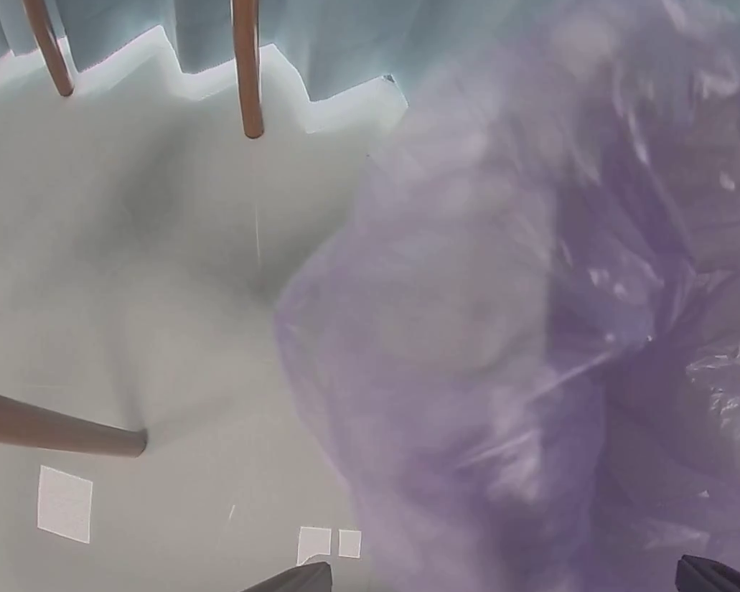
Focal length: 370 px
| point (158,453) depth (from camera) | 40 centimeters |
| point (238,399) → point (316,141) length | 37 centimeters |
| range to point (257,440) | 42 centimeters |
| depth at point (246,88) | 46 centimeters |
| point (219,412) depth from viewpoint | 43 centimeters |
